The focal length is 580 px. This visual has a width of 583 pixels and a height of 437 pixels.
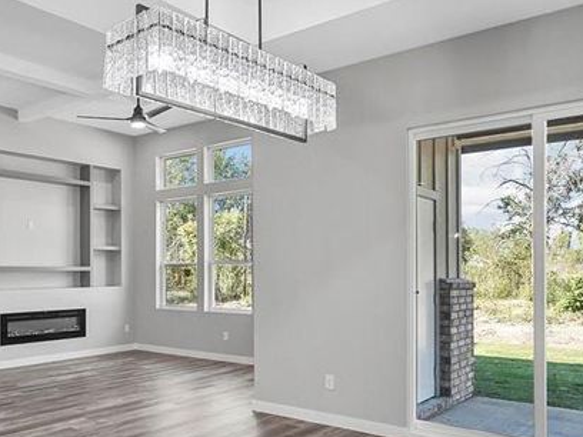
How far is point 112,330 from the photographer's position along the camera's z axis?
8.66 meters

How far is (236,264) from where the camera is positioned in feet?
27.3

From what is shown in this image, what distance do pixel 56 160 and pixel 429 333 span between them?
5855 millimetres

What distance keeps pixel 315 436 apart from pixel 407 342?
1014 millimetres

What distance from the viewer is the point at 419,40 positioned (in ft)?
15.5

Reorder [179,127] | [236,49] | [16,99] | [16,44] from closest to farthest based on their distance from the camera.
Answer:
1. [236,49]
2. [16,44]
3. [16,99]
4. [179,127]

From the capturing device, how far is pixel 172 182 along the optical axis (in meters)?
9.06

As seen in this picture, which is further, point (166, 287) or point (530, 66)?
point (166, 287)

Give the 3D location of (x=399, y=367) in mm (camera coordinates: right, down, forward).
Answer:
(780, 1155, 4654)

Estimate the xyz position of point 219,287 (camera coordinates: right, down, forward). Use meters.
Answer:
(-1.09, 1.03, 8.47)

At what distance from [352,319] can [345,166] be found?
1.25 meters

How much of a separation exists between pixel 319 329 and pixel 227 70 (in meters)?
2.84

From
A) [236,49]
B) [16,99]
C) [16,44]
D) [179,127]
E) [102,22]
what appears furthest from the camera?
[179,127]

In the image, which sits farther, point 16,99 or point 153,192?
point 153,192

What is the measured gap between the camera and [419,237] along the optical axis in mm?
4777

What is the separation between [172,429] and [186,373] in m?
2.53

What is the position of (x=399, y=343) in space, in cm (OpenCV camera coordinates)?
(78, 97, 466)

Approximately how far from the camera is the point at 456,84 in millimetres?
4685

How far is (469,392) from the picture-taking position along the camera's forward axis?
4.72 metres

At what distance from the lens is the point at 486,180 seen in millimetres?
4669

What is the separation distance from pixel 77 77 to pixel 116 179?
10.1ft

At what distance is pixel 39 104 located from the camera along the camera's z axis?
708 cm

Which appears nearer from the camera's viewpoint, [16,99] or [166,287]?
[16,99]
